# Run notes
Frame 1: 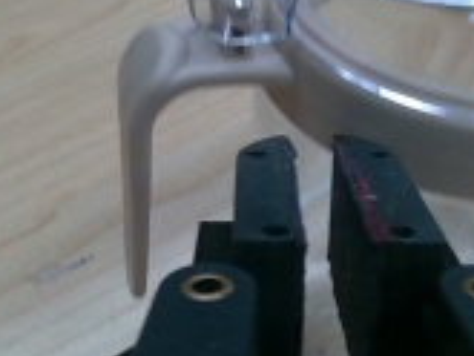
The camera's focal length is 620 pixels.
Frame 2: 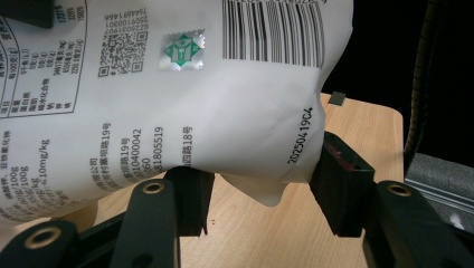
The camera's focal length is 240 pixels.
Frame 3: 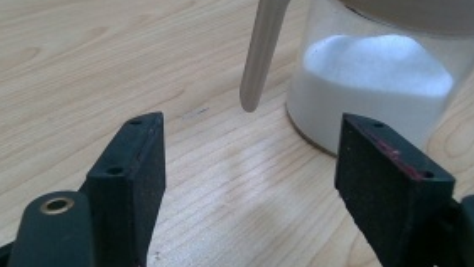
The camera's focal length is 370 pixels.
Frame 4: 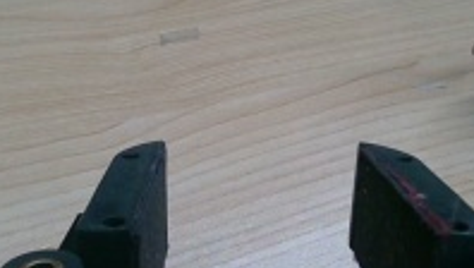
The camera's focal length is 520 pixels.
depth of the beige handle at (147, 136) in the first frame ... 115mm.
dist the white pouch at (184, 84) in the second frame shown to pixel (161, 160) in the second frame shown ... 23mm.
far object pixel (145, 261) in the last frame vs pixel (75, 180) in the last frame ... Pixel (75, 180) in the last frame.
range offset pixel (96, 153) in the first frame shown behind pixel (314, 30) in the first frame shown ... 110mm.
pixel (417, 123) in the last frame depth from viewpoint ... 235mm.
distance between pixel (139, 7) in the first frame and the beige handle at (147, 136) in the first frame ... 180mm.
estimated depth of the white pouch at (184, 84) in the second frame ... 70mm.
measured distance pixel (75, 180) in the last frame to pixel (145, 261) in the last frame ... 111mm.
